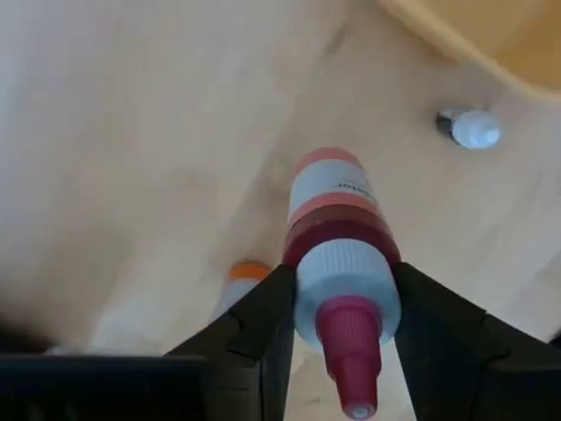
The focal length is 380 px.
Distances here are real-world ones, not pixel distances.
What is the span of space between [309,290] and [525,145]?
0.189 meters

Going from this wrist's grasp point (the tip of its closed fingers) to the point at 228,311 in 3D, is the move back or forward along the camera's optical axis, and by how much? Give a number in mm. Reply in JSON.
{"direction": "back", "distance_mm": 36}

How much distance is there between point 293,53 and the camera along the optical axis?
0.660ft

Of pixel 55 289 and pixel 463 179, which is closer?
pixel 463 179

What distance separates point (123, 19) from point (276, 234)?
0.476ft

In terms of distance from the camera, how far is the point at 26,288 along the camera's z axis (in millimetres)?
264

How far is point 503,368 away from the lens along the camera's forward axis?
4.3 centimetres

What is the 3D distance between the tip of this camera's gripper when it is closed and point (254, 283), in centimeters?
12.0

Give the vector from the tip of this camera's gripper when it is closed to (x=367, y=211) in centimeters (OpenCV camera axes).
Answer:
(1.2, -2.0, 0.6)

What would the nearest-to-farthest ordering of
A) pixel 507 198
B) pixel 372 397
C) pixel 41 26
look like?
1. pixel 372 397
2. pixel 41 26
3. pixel 507 198

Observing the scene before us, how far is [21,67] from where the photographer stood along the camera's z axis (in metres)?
0.211

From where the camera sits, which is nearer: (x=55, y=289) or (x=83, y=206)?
(x=83, y=206)

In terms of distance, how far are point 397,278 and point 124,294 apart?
0.222 meters

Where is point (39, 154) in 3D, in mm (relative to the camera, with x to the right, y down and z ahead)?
(-143, -33, 229)

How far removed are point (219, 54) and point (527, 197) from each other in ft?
0.653

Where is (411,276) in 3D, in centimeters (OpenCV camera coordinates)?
(3.2, 1.6, 8.9)

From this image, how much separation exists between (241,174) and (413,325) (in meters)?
0.171

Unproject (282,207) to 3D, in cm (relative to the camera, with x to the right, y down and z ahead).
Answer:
(0.1, -0.2, 23.3)

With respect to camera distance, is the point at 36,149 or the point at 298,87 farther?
the point at 36,149

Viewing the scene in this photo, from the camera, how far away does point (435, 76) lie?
201 millimetres

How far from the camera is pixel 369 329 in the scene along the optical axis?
84 millimetres

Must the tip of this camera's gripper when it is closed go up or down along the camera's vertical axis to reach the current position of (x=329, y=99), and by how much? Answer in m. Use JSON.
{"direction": "up", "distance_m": 0.081}

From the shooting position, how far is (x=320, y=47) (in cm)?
20.0

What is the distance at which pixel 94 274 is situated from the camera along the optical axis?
0.257m

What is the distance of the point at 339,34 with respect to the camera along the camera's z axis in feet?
0.645

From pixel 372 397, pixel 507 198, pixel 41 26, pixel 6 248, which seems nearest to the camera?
pixel 372 397

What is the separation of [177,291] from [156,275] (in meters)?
0.018
